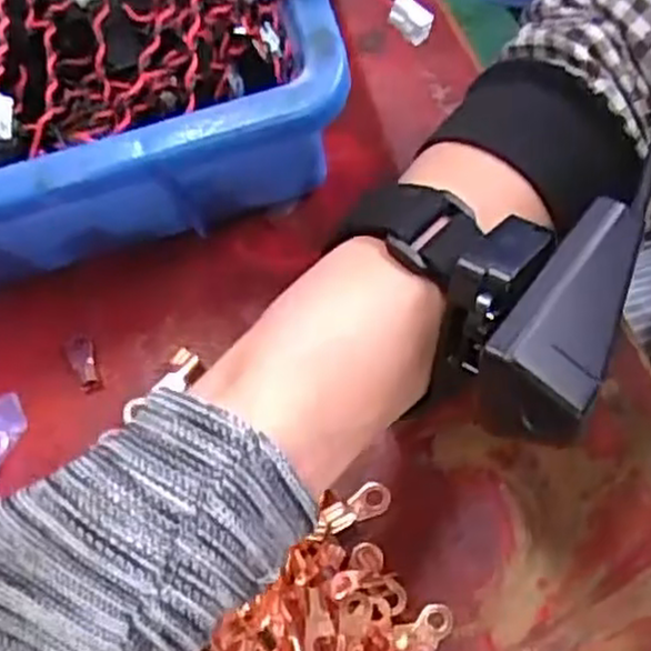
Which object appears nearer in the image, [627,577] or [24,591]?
[24,591]

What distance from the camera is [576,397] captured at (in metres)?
0.194

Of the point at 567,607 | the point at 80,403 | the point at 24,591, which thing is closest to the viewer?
the point at 24,591

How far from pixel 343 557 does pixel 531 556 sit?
0.221 feet

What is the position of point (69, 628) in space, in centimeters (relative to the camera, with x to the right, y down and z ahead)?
(-5.1, 6.0, 16.1)

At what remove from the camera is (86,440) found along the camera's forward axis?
326mm

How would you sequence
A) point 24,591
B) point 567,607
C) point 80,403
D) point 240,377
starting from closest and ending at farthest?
point 24,591
point 240,377
point 567,607
point 80,403

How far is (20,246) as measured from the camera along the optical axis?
1.032ft

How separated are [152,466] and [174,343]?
0.520ft

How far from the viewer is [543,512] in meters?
0.284

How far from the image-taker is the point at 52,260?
337mm

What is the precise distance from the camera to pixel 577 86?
258mm

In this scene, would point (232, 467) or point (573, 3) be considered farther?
point (573, 3)

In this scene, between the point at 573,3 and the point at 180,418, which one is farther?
the point at 573,3

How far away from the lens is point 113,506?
0.172 meters

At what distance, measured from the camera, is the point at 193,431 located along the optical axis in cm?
18.0

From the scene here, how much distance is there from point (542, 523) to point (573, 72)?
15.1 cm

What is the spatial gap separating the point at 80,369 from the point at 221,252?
0.073m

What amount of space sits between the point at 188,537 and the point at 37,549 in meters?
0.031

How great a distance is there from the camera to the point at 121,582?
165 millimetres

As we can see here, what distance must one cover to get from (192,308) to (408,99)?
0.126 m

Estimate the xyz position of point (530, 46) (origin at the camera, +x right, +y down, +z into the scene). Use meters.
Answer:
(0.067, -0.090, 0.272)

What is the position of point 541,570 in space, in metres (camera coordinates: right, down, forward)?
(0.077, 0.087, 0.277)
